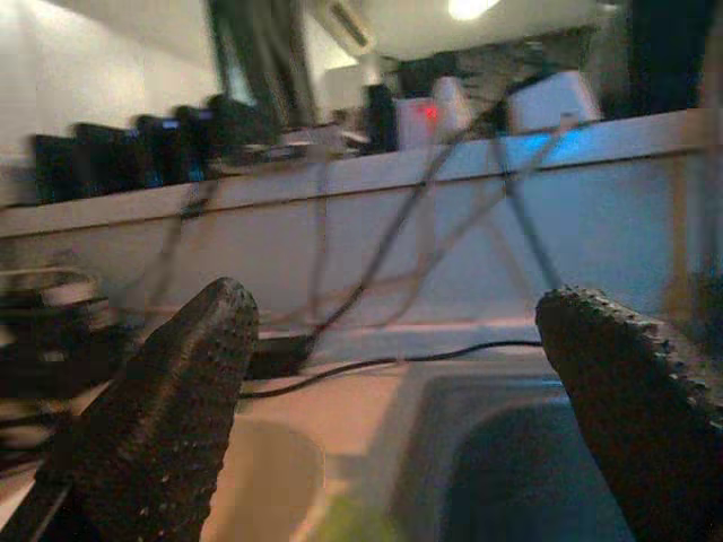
Question: distance camera the surface at (228, 123)
Give it in centimetres.
Answer: 59.1

Question: Compute the depth of the surface at (173, 357) in camera coordinates. Give it in centimetres.
Answer: 6.9

Question: What's the 3D distance the surface at (83, 146) to the surface at (173, 357)? Give it in centimetres.
Answer: 69.9

Question: What is the true 3D distance from the surface at (432, 238) to the surface at (649, 419)? Give it in centimetres.
Answer: 43.7

